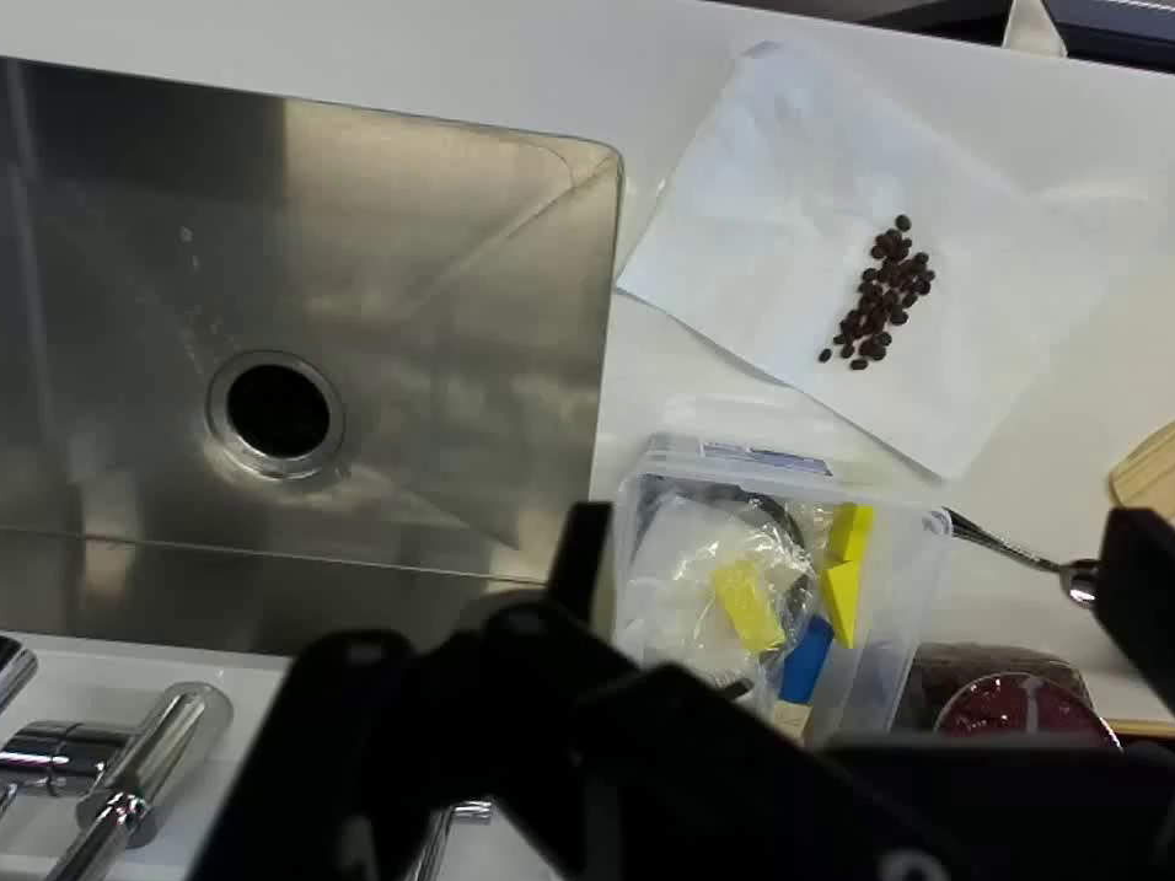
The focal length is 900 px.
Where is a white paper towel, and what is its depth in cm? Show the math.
Location: (809, 161)
Opposite edges: (694, 136), (1051, 346)
Size in pixels = sqrt((1051 - 694)**2 + (346 - 136)**2) = 414 px
Physical size ~ 27.4 cm
Depth = focal length * physical size / size in pixels = 900 * 27.4 / 414 = 59.6 cm
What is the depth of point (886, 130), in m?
0.54
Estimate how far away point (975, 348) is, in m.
0.60
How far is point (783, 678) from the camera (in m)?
0.66
